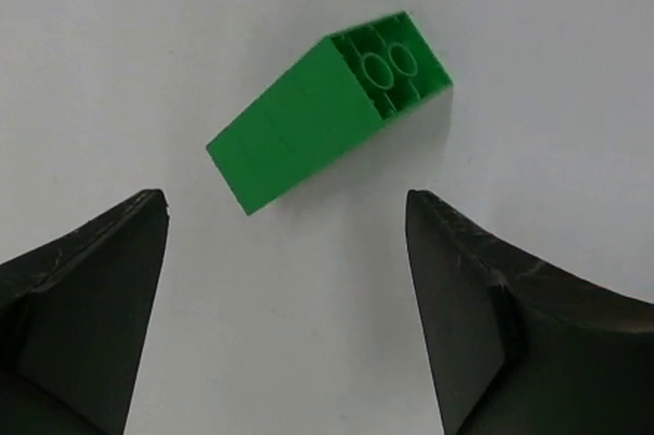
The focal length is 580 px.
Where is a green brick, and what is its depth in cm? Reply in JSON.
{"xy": [366, 74], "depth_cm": 17.4}
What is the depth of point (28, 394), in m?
0.08
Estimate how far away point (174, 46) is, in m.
0.26
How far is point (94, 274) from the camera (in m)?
0.10
